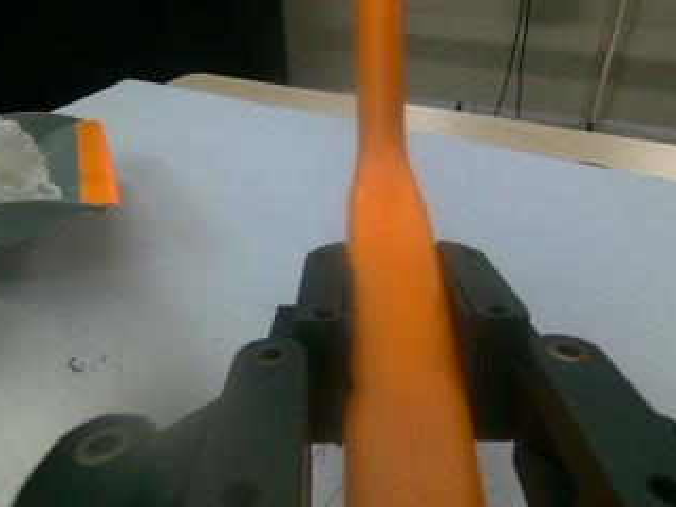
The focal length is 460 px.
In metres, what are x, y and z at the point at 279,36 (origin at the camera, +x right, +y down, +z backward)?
(-0.162, -0.609, -1.290)

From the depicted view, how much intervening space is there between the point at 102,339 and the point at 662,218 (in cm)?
33.1

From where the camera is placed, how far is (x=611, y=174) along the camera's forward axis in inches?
12.49

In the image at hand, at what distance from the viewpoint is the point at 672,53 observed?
1.111 meters

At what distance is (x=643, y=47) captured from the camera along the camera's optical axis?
1.137 m

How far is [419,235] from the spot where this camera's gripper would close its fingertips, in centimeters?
1.4

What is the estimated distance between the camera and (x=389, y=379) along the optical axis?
0.080 meters

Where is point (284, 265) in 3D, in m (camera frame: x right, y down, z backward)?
(-0.032, 0.007, -0.277)

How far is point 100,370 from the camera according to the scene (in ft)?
0.739

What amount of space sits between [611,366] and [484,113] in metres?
1.497

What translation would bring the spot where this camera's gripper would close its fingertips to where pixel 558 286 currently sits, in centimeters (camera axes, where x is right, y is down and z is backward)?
(10.5, 1.1, -12.8)

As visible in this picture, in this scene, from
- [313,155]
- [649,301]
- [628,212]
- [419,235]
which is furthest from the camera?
[313,155]

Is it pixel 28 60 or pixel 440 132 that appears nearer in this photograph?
pixel 440 132

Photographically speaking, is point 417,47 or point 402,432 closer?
point 402,432

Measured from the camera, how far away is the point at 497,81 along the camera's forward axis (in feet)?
4.433

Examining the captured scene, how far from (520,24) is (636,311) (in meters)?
1.262

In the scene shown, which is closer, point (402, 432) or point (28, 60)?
point (402, 432)

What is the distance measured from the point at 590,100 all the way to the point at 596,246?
4.026 ft

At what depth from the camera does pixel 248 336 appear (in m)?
0.234

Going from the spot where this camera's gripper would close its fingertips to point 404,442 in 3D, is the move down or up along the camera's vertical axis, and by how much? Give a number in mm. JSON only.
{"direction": "down", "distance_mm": 23}

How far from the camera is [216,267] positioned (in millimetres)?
280

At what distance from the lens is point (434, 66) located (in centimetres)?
142.6

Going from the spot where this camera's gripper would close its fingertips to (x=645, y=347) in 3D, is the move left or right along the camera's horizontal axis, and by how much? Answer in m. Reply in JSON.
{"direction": "right", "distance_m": 0.129}

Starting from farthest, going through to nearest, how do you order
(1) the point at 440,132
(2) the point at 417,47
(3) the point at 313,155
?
1. (2) the point at 417,47
2. (1) the point at 440,132
3. (3) the point at 313,155

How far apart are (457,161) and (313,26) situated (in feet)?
4.617

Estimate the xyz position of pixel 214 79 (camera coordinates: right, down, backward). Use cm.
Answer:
(-16.9, -23.9, -63.1)
